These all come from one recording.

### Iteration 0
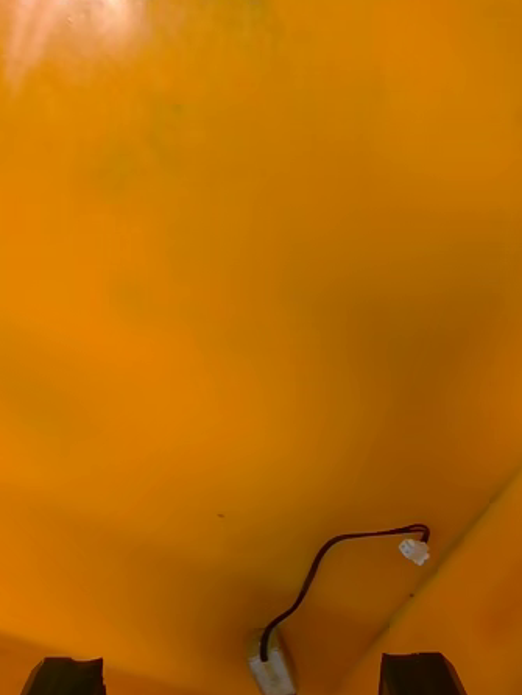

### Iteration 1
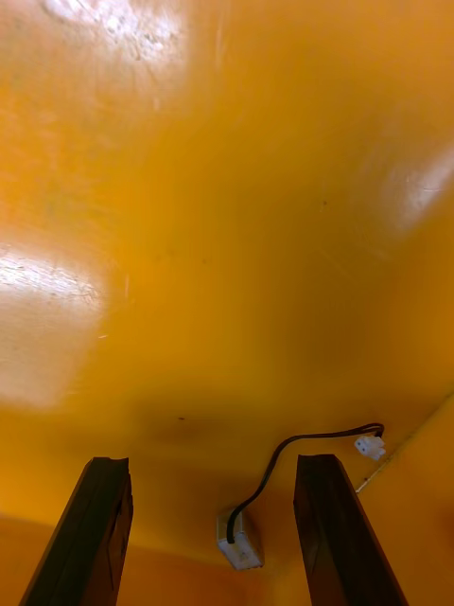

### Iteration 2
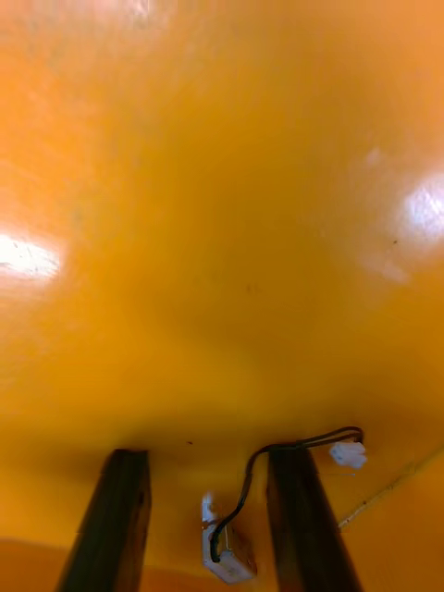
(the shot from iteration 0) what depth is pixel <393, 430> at 160 mm
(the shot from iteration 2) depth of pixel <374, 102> 56 mm
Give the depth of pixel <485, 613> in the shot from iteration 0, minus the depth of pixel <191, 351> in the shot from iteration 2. 79 mm
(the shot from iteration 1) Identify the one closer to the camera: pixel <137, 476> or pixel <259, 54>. pixel <259, 54>
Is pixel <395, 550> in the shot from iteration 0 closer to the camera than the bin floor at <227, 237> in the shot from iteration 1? no
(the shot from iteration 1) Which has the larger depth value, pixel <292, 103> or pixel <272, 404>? pixel <272, 404>
